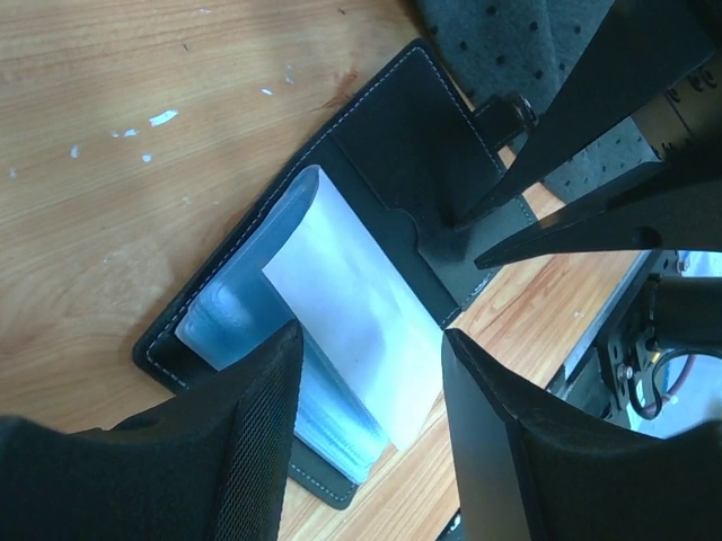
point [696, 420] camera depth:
55.3cm.
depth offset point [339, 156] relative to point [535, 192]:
-11.0cm.
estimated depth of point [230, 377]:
10.3cm.
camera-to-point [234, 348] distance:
14.4cm.
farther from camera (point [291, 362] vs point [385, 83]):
Point [385, 83].
